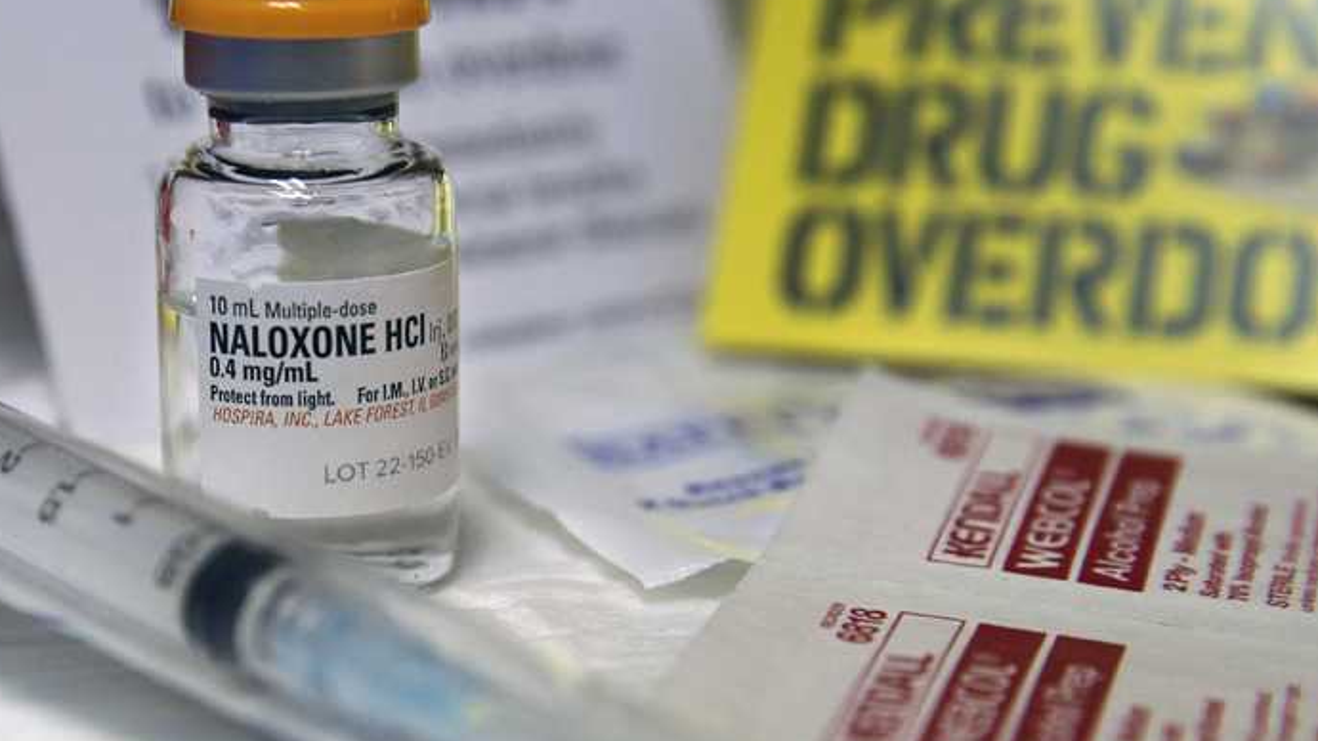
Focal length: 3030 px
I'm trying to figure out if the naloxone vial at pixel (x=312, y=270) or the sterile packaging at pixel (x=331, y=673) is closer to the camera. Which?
sterile packaging

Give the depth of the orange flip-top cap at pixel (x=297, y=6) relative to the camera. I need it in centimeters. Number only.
24.3

